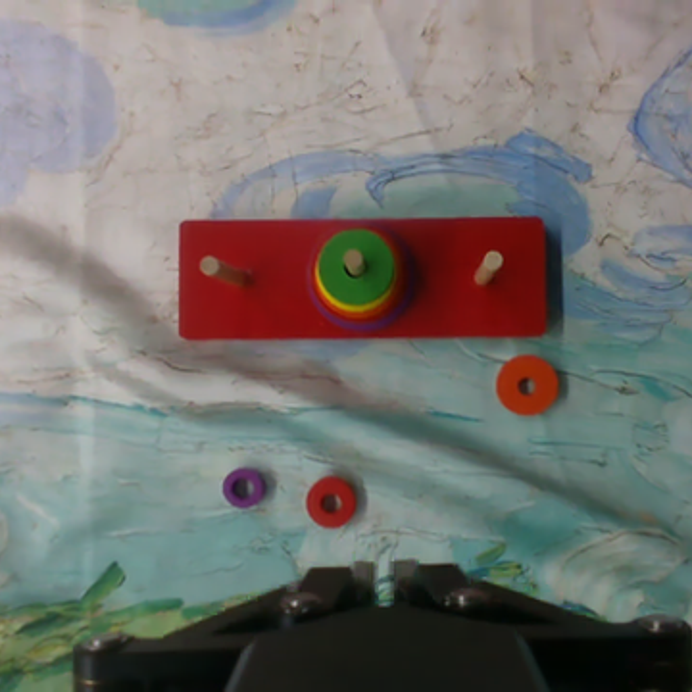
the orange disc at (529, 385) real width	30mm
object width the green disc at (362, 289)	34mm
